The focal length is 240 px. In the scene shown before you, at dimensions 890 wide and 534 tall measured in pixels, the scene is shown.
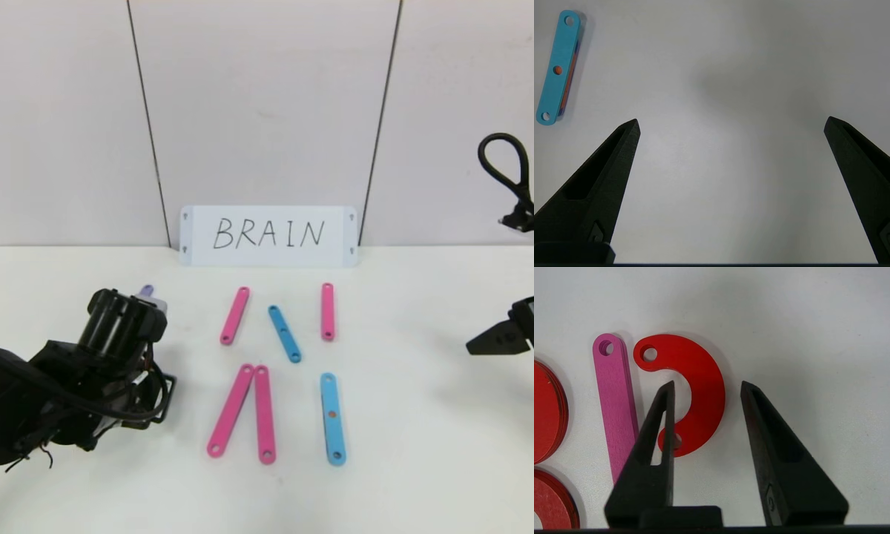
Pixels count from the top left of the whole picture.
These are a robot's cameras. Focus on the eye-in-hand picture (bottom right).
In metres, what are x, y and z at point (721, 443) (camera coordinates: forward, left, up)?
(0.133, -0.005, -0.024)

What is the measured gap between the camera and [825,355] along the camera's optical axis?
0.416 feet

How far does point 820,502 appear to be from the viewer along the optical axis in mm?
64

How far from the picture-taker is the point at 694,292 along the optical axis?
133mm

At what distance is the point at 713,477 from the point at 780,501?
0.228 feet

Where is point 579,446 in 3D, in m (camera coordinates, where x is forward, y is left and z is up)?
(0.141, 0.082, -0.029)

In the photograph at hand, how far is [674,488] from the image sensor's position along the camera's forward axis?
136mm

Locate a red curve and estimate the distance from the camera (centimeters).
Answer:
(702,389), 12.7 centimeters

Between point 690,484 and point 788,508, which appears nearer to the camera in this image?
point 788,508

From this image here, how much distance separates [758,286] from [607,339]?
8.7 centimetres

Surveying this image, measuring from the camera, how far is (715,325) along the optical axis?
13.2 cm

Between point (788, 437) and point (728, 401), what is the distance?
5.1 cm

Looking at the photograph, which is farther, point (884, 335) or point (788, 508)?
point (884, 335)

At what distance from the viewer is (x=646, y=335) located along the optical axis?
0.14 metres

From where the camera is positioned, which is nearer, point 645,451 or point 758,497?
point 645,451

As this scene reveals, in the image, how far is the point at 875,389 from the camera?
0.12 metres

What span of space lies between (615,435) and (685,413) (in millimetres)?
42

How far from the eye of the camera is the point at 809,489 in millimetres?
67
